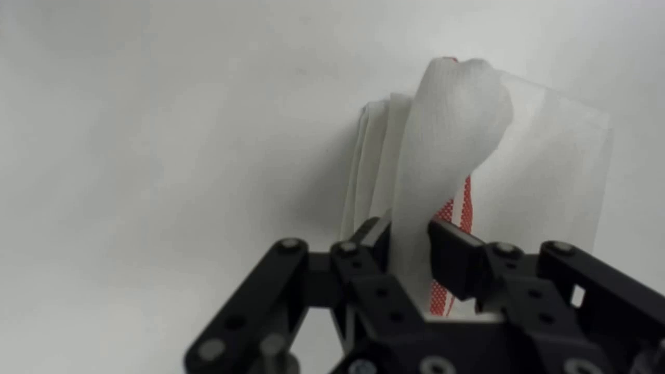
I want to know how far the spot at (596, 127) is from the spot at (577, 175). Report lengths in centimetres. 3.4
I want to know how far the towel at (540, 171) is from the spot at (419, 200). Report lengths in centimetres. 15.9
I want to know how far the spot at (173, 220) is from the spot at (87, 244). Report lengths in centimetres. 7.7
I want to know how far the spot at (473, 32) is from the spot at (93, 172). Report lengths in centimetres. 29.9
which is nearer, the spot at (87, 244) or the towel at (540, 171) towel at (540, 171)
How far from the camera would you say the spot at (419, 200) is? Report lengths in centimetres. 14.9
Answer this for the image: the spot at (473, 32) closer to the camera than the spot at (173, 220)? Yes
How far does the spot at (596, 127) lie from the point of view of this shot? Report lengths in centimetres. 25.5
